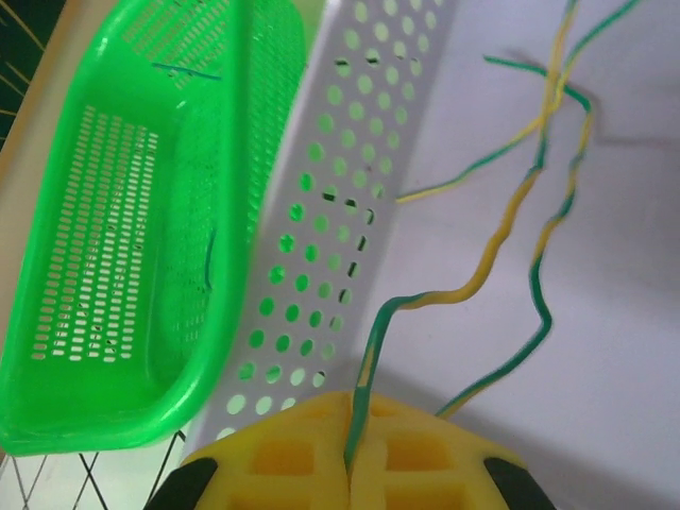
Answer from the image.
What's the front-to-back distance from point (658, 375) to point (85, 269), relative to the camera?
8.3 inches.

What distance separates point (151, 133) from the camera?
17.2 inches.

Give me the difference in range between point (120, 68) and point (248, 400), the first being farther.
8.8 inches.

